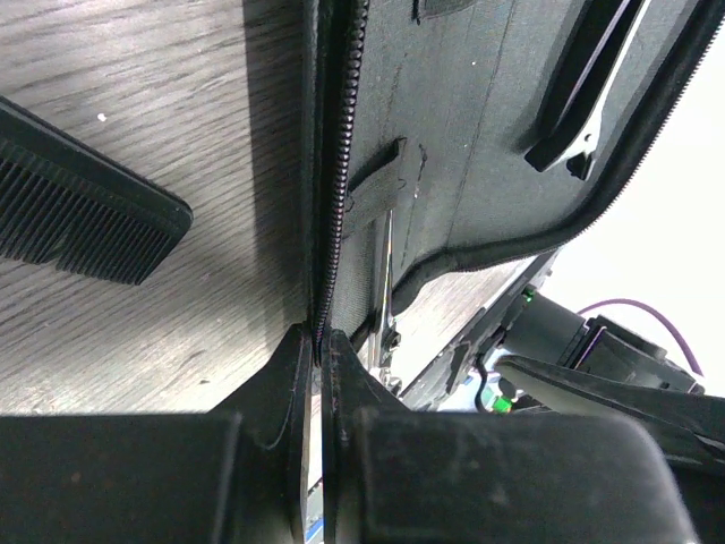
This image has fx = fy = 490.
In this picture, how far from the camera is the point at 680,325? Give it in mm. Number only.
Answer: 691
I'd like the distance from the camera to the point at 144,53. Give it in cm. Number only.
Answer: 7.8
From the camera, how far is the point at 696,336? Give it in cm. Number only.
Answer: 68.5
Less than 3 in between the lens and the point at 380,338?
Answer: nope
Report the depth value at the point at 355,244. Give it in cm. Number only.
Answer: 15.1
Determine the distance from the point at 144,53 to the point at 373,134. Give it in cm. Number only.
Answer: 6.5
